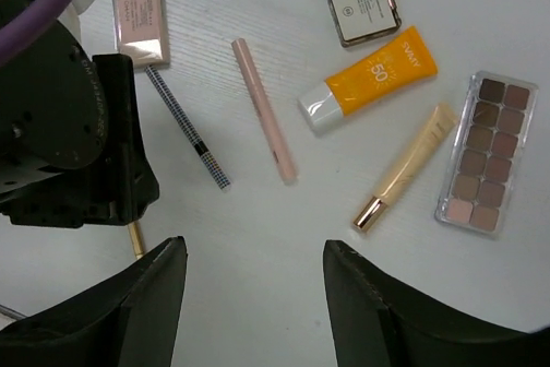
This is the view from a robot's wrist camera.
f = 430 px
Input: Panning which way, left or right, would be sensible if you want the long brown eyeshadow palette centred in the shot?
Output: right
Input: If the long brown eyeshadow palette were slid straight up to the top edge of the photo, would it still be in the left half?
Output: no
